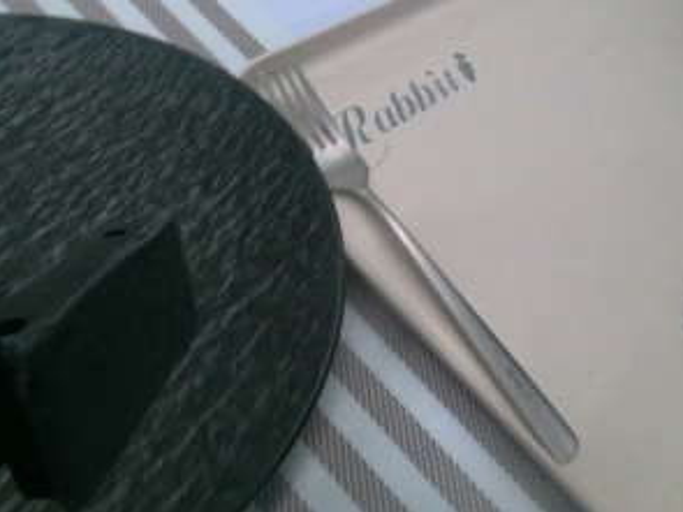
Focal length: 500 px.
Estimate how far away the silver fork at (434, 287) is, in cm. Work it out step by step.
Physical span ≈ 20.6 cm
Edge pixels: (270, 69), (566, 461)
Span in pixels = √((566 − 270)² + (461 − 69)²) = 491 px
Depth = focal length × physical span / span in pixels = 500 × 20.6 / 491 = 21.0 cm
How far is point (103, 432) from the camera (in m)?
0.065
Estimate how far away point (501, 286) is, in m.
0.208
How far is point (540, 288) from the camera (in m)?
0.211
